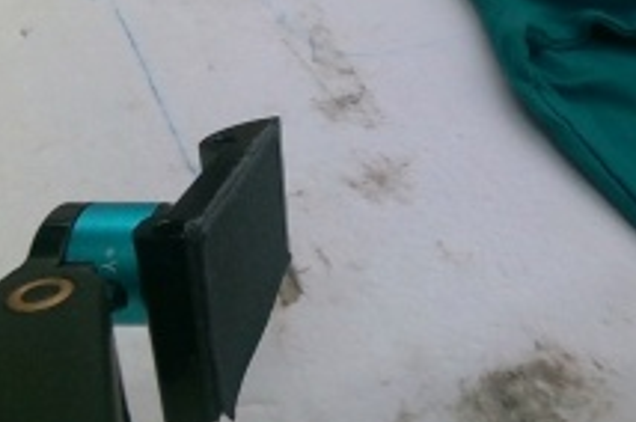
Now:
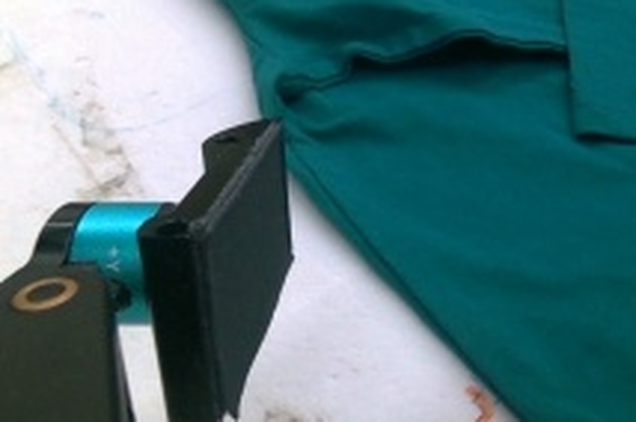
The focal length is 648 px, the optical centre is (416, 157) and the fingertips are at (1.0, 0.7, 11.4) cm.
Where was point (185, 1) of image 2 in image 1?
out of view
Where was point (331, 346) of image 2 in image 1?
[598, 292]
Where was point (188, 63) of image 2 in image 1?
[411, 7]
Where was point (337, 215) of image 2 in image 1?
[594, 165]
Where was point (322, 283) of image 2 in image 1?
[579, 231]
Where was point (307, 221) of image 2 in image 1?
[555, 169]
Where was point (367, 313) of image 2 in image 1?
[631, 266]
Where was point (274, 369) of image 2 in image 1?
[539, 304]
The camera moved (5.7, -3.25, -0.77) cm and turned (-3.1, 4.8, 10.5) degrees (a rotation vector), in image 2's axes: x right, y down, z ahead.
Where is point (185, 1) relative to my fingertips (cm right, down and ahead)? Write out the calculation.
Same point in image 1: out of view, so can't triangulate
Depth ≈ 29.6 cm
Right of the camera = (x - centre x) × depth / focal length = (185 - 416) × 29.6 / 648 = -10.6 cm
Down from the camera = (y - centre y) × depth / focal length = (1 - 157) × 29.6 / 648 = -7.1 cm
From the fingertips = (right, down, depth) - fingertips = (-10.6, -7.1, 29.6) - (1.0, 0.7, 11.4) = (-11.6, -7.8, 18.2) cm
Between the fingers? no
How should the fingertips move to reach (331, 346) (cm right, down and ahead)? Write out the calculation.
Same point in image 1: (598, 292)
Lens distortion: small
Without the rotation = (598, 292) rotated by (3.1, -4.8, -10.5) degrees = (557, 224)
Parallax in x = 557 - 331 = 226 px
Pixels from centre = 557 - 416 = 141 px
Depth = (focal length × move right - pixels from centre × move ahead) / parallax = (648 × 5.7 - 141 × (-0.77)) / 226 = (3693.6 - (-108.57)) / 226 = 3802.17 / 226 = 16.8 cm
Right of the camera = (x - centre x) × depth / focal length = (331 - 416) × 16.8 / 648 = -2.2 cm
Down from the camera = (y - centre y) × depth / focal length = (346 - 157) × 16.8 / 648 = 4.9 cm
From the fingertips = (right, down, depth) - fingertips = (-2.2, 4.9, 16.8) - (1.0, 0.7, 11.4) = (-3.2, 4.2, 5.4) cm
Between the fingers? no
